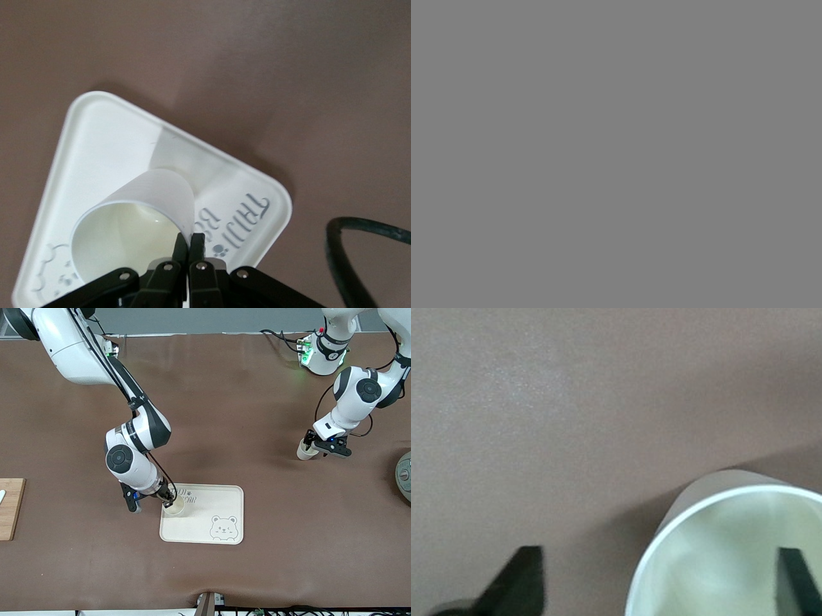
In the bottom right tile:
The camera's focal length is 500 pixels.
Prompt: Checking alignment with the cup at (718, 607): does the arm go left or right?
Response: Right.

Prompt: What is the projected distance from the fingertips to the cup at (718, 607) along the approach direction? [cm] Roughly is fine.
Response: Around 4 cm.

